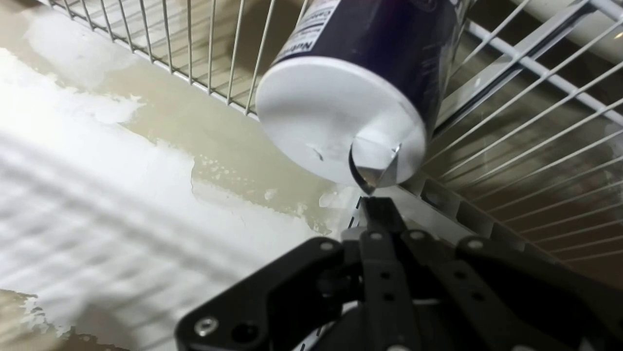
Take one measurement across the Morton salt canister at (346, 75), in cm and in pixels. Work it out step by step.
Physical size: about 7.4 cm
Edges: (276, 56), (440, 101)
Apparent size = sqrt((440 - 276)^2 + (101 - 56)^2) = 170 px
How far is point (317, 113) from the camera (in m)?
0.162
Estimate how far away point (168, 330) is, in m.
0.362
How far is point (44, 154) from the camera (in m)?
0.390
